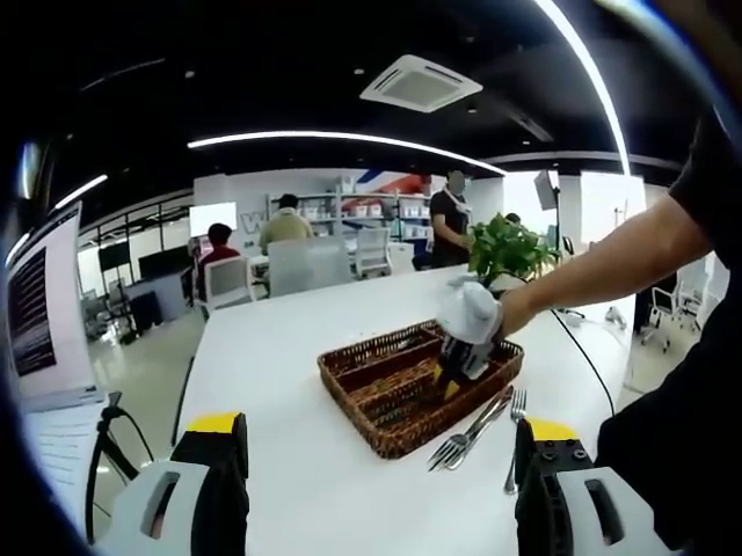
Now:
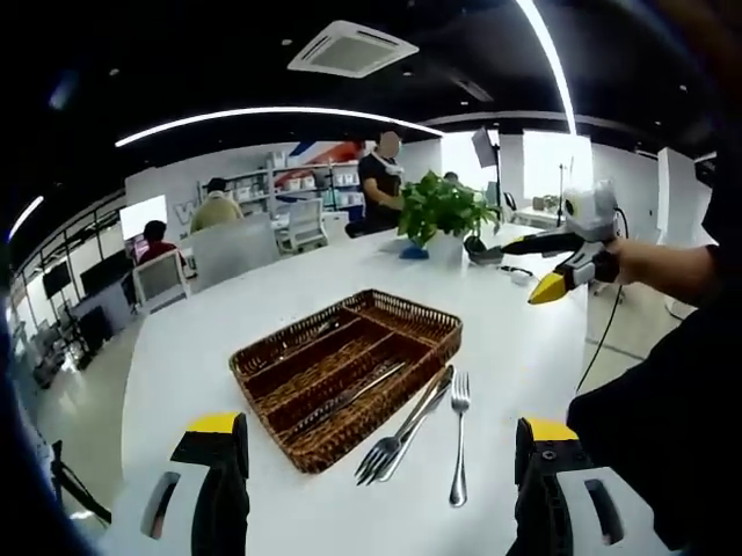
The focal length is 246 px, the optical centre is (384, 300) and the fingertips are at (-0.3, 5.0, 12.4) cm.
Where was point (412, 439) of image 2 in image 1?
[477, 439]
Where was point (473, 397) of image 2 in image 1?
[528, 411]
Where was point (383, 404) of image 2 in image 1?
[454, 409]
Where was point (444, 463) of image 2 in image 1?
[502, 460]
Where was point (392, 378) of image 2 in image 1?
[464, 389]
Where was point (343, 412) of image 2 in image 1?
[421, 412]
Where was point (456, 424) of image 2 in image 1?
[513, 431]
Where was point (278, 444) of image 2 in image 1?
[362, 432]
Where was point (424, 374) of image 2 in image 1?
[490, 390]
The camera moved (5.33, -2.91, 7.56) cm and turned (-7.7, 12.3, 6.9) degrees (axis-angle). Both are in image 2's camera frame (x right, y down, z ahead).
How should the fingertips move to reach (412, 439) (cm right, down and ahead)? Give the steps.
In image 1: (477, 439)
Lens distortion: too large to triangulate
Estimated depth ≈ 27.5 cm
Right of the camera ≈ 3.5 cm
Down from the camera ≈ 17.8 cm
Offset = (right, down, depth) − fingertips = (3.5, 17.8, 27.5) − (-0.3, 5.0, 12.4) = (3.8, 12.8, 15.1) cm
Between the fingers? no
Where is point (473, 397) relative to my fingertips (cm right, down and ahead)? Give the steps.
In image 1: (528, 411)
Lens distortion: too large to triangulate
Estimated depth ≈ 32.2 cm
Right of the camera ≈ 13.0 cm
Down from the camera ≈ 14.3 cm
Offset = (right, down, depth) − fingertips = (13.0, 14.3, 32.2) − (-0.3, 5.0, 12.4) = (13.3, 9.3, 19.8) cm
Between the fingers? no
